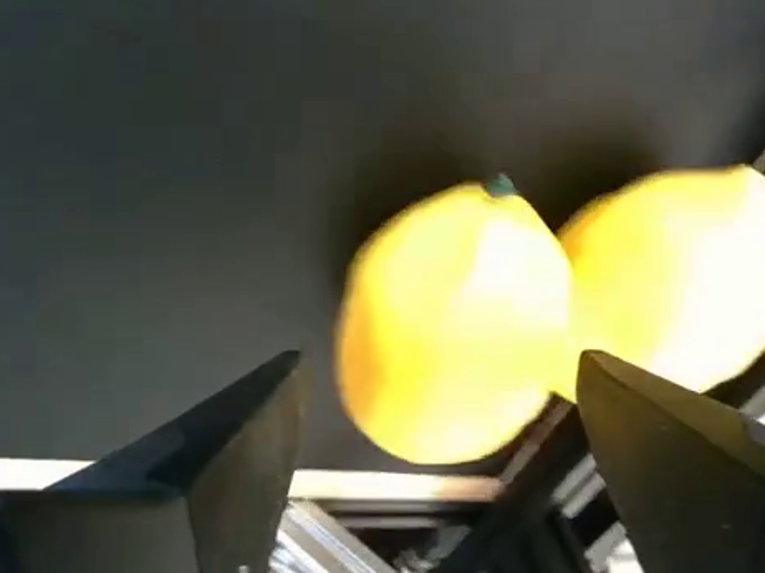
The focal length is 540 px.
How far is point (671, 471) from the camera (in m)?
0.076
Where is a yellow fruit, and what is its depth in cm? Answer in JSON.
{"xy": [452, 322], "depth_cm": 11.1}
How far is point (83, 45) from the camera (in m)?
0.100
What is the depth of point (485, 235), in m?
0.109
